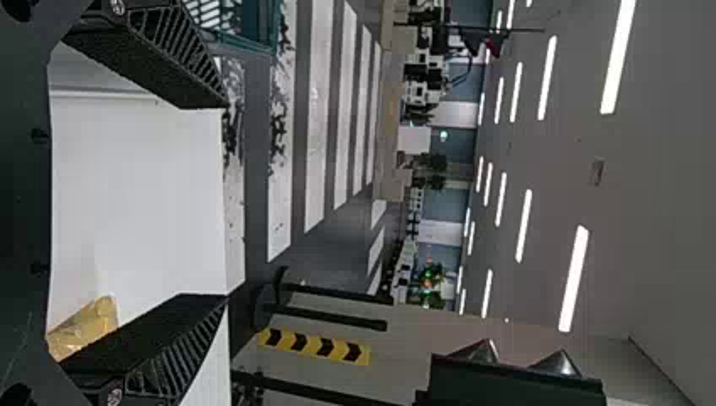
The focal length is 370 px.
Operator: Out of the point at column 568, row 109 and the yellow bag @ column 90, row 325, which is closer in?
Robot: The yellow bag @ column 90, row 325
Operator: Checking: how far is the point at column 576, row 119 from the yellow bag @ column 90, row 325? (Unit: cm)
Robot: Approximately 502 cm
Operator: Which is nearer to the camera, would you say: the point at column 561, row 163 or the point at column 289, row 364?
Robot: The point at column 289, row 364
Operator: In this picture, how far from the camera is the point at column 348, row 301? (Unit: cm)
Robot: Approximately 315 cm
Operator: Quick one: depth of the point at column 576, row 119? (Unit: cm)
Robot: Approximately 433 cm
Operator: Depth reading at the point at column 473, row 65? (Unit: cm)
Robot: Approximately 1330 cm
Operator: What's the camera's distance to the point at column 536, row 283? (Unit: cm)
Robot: Approximately 515 cm
